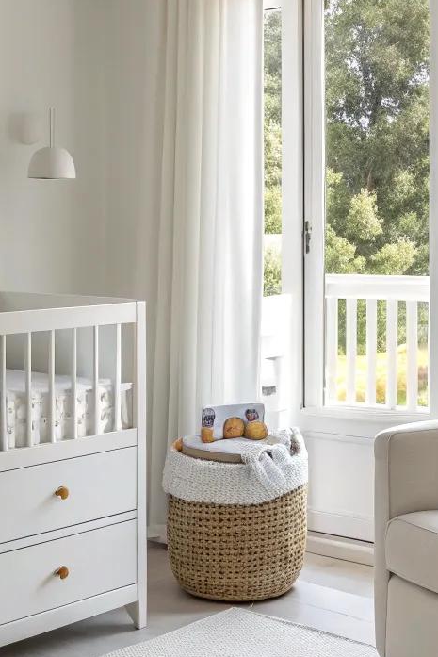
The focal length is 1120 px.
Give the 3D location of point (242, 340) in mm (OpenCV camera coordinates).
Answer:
(81, 40, 3878)

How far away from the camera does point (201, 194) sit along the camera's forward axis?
3945 millimetres

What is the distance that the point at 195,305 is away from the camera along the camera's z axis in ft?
13.0

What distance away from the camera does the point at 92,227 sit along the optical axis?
4.36m

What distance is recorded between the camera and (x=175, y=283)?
158 inches

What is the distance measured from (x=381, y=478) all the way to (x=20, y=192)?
1983 millimetres

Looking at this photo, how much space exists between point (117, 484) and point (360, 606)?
833 millimetres

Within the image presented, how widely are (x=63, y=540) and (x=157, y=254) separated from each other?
135 centimetres

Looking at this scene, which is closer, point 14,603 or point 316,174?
point 14,603

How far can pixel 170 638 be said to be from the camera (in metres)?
3.14

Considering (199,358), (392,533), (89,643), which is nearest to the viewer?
(392,533)

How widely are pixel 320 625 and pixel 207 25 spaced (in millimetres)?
2047

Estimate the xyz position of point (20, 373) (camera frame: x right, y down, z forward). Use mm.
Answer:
(-586, 132, 3307)

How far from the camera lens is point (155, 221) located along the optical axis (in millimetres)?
4090

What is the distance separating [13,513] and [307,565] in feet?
4.21

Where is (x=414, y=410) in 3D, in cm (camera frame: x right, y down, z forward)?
(67, 28, 387)

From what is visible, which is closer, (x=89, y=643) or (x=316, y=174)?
(x=89, y=643)

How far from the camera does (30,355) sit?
3037 millimetres

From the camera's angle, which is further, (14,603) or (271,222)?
(271,222)

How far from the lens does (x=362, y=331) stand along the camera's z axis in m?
3.98

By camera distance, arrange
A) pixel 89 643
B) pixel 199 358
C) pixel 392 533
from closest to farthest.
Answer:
pixel 392 533 → pixel 89 643 → pixel 199 358

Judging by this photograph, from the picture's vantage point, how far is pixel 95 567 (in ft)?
10.3

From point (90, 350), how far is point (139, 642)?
0.94 metres
